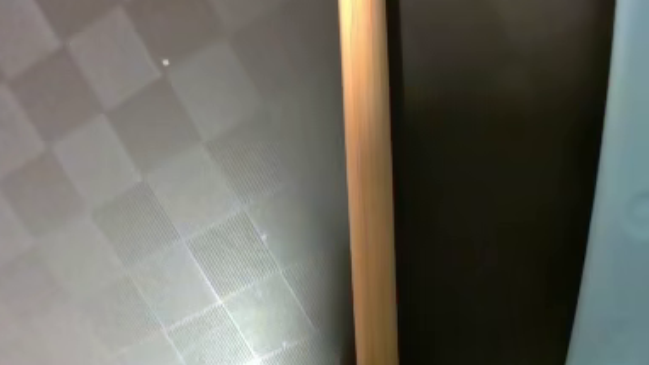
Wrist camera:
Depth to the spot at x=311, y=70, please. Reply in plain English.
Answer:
Estimated at 9 cm.
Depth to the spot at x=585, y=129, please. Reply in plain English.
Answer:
Estimated at 8 cm.
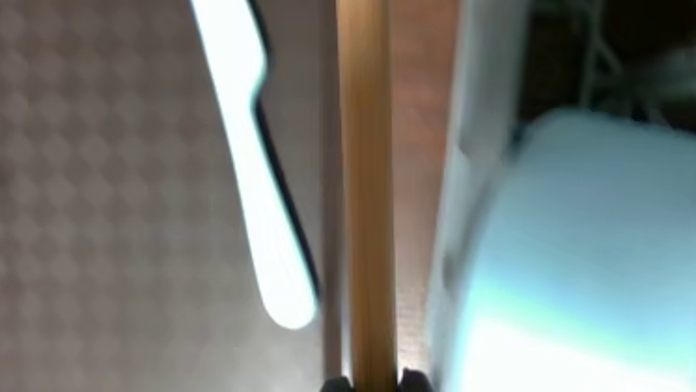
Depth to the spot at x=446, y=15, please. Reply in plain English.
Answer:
Estimated at 24 cm.
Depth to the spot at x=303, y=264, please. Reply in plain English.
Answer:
Estimated at 25 cm.
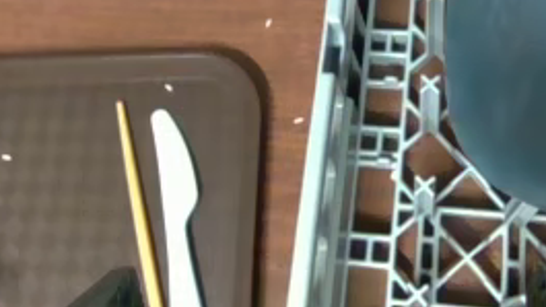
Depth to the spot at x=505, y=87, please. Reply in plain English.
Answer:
Estimated at 23 cm.
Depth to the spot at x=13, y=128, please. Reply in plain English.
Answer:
Estimated at 49 cm.
